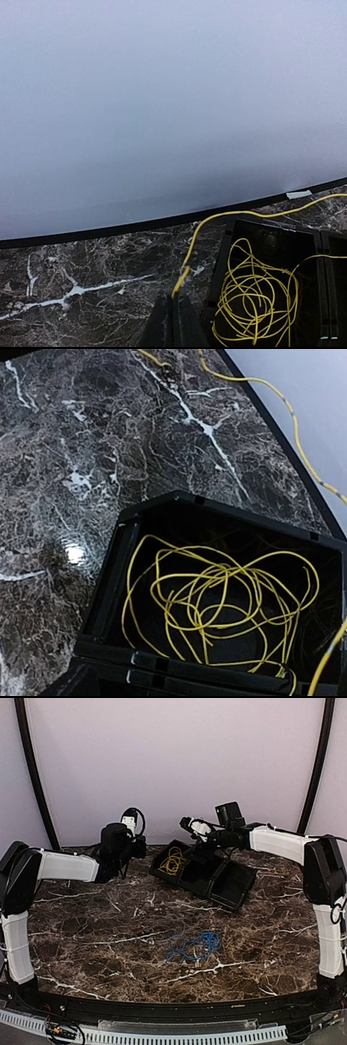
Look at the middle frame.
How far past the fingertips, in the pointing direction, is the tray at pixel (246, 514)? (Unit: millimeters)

151 mm

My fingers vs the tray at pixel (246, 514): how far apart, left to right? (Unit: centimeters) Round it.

right: 2 cm

